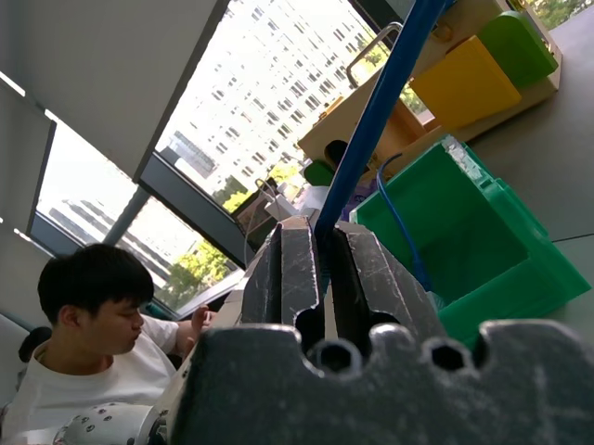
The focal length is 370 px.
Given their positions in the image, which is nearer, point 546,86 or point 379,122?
point 379,122

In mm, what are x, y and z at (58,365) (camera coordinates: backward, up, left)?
(-771, -305, 495)

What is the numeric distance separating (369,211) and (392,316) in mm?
309

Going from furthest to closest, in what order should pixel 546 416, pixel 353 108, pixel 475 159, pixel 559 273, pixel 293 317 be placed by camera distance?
pixel 353 108 → pixel 475 159 → pixel 559 273 → pixel 293 317 → pixel 546 416

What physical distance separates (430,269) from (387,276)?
0.29m

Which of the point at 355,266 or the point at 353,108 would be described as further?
the point at 353,108

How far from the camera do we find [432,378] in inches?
2.03

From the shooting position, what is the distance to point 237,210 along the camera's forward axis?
1248 millimetres

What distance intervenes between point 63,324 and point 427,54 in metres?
0.82

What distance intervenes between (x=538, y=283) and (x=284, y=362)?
20.9cm

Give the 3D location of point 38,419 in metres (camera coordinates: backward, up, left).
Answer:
(-0.696, -0.379, 0.484)

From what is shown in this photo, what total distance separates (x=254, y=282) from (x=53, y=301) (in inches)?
32.69

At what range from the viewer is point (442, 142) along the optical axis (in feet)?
1.11

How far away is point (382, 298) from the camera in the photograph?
0.07 metres

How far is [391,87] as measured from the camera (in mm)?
73

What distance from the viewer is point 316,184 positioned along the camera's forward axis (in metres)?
0.61

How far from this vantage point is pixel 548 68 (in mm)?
363

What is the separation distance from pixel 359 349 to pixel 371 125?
0.05 metres

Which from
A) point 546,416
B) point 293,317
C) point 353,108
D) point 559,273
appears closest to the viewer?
point 546,416

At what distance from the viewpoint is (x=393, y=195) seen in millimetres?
362

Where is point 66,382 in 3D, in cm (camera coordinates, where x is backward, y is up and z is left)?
(-75.4, -33.3, 46.7)

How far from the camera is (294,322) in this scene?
0.216 feet

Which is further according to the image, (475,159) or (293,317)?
(475,159)
